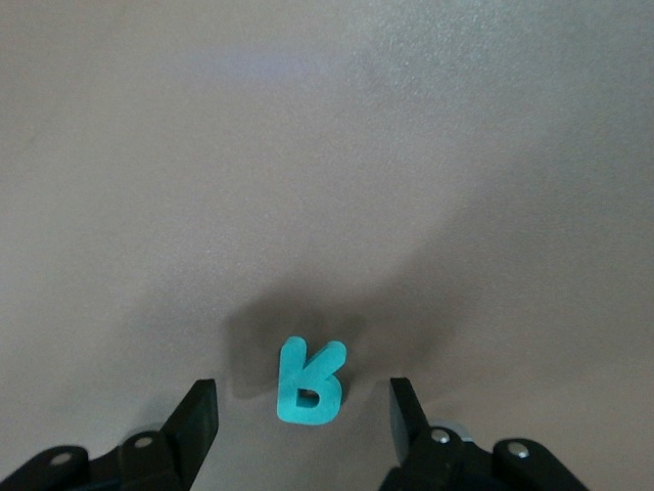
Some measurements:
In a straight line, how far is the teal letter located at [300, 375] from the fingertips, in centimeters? 1.2 centimeters, roughly.
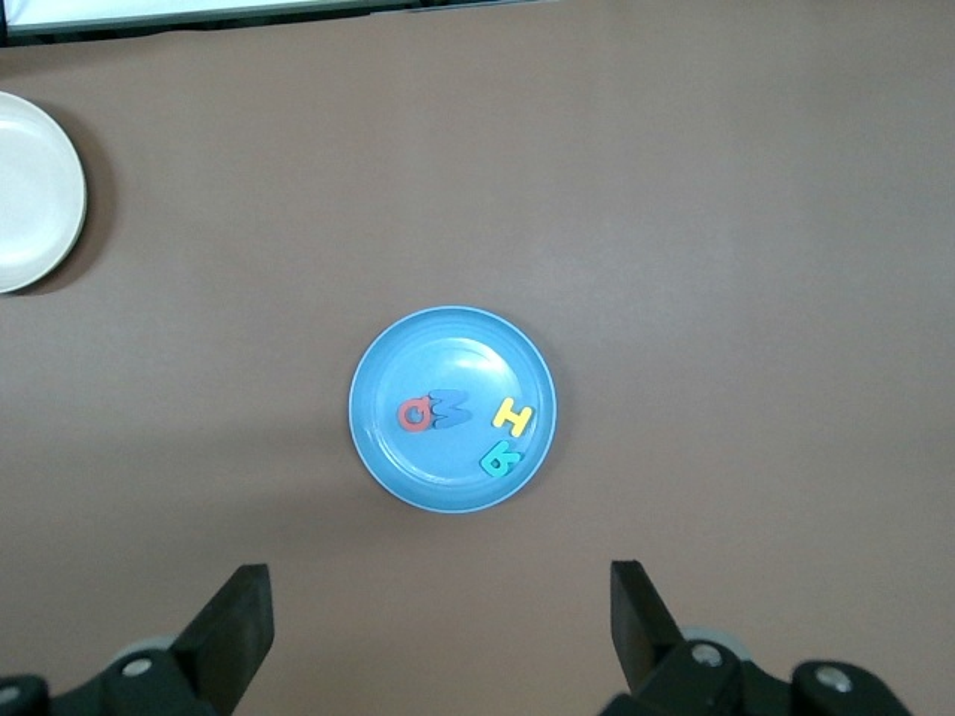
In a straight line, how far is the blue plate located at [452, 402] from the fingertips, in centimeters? 40.1 centimeters, roughly.
